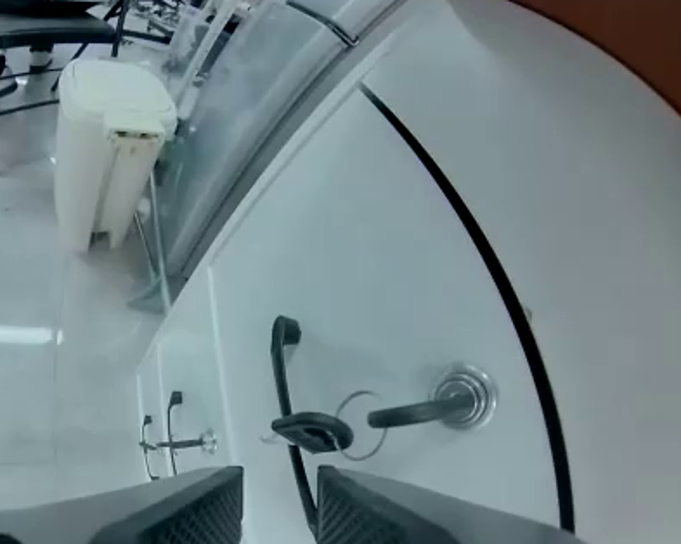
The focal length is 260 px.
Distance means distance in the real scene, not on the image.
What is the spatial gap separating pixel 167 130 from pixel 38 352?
53.8 cm

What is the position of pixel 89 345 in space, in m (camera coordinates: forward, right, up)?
(0.403, -0.556, -0.136)

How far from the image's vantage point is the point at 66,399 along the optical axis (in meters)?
0.309

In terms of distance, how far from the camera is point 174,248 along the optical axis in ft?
1.805

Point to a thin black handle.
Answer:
[279, 364]

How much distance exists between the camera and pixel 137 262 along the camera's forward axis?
1.969 ft

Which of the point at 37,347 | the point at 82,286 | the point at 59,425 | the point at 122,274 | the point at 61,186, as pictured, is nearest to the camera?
the point at 59,425

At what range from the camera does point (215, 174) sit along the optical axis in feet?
1.471

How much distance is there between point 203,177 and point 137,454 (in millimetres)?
611

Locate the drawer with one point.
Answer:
(415, 295)

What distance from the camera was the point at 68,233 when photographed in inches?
17.69

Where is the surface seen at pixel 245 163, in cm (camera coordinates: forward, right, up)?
(45.4, -16.0, 20.1)

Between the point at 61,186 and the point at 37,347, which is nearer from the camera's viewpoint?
the point at 37,347

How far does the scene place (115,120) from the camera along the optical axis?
0.318 meters

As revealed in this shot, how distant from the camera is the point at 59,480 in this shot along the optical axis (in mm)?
209

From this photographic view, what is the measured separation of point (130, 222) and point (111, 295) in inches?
7.87

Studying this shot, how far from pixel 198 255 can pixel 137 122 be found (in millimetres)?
338

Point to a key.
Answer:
[311,433]

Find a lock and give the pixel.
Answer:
(466, 399)

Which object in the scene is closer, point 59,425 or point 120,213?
point 59,425

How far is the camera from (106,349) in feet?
1.411
